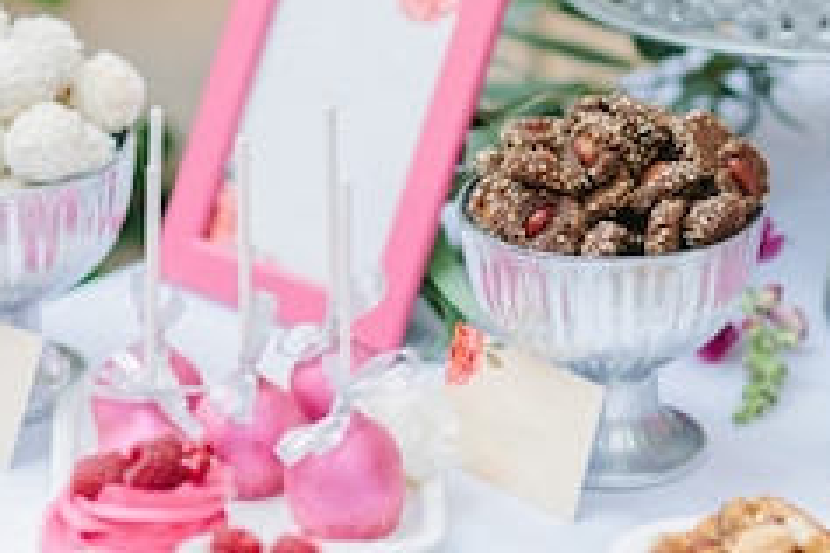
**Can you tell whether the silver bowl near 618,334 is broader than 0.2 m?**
No.

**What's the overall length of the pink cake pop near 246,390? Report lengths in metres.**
Based on the photo, the length of the pink cake pop near 246,390 is estimated at 0.14 m.

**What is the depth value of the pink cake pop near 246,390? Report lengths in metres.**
From the look of it, the pink cake pop near 246,390 is 1.73 m from the camera.

